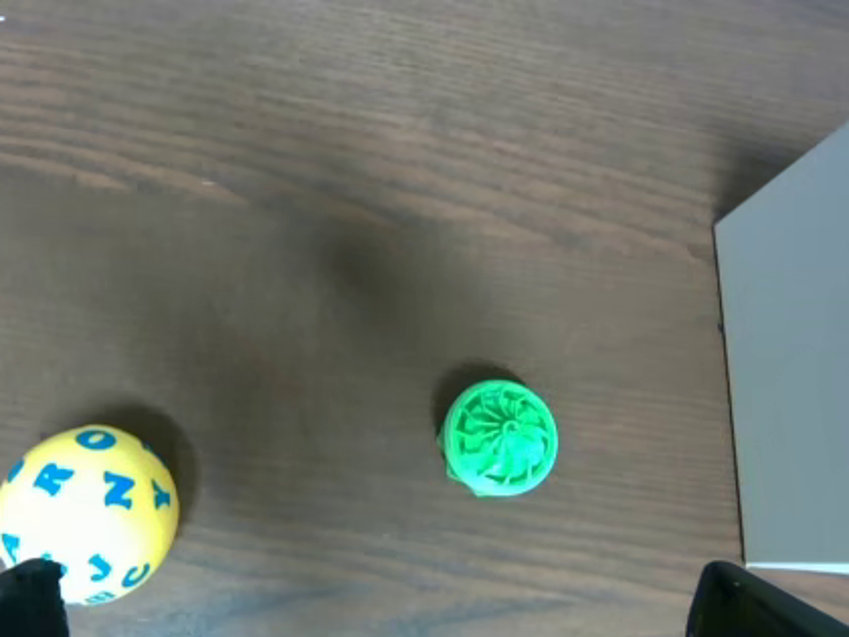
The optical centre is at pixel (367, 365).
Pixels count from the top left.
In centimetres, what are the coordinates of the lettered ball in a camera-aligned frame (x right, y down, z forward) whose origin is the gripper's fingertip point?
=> (-9.7, 1.4, 13.3)
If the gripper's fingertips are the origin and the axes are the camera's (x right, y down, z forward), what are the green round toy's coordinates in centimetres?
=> (5.9, -0.7, 19.7)
